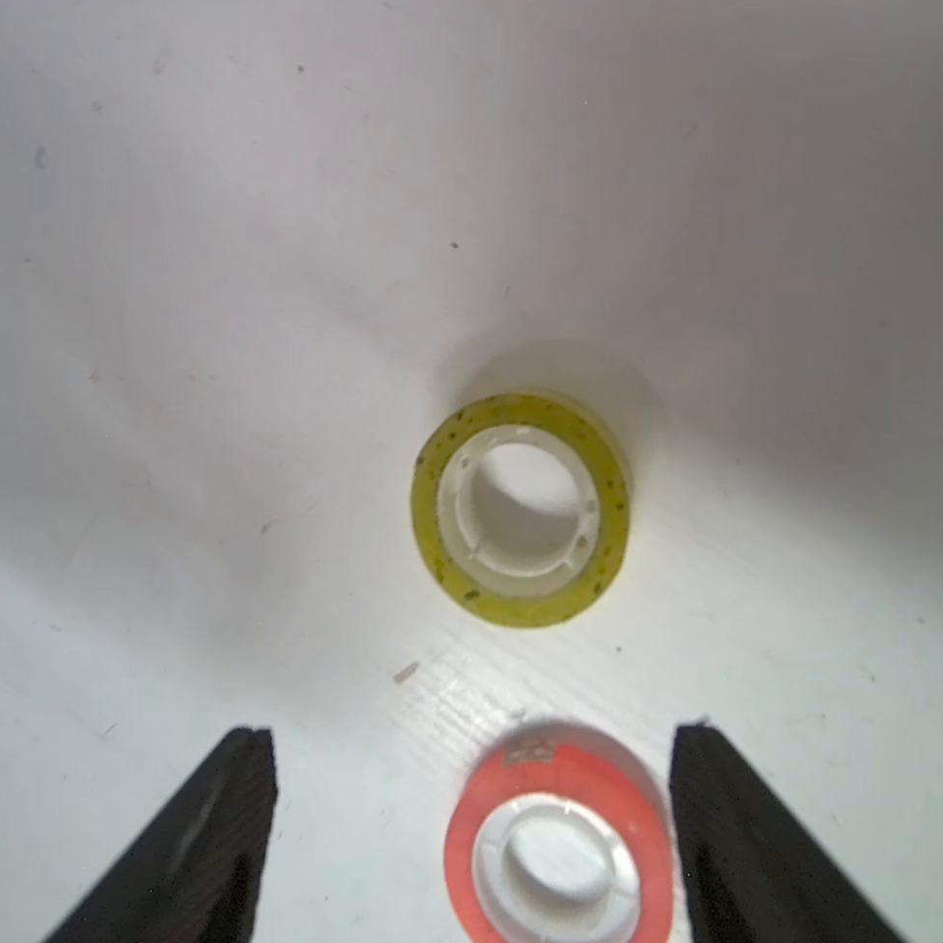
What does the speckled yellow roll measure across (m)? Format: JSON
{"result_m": 0.047}
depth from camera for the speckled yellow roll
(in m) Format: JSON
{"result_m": 0.139}
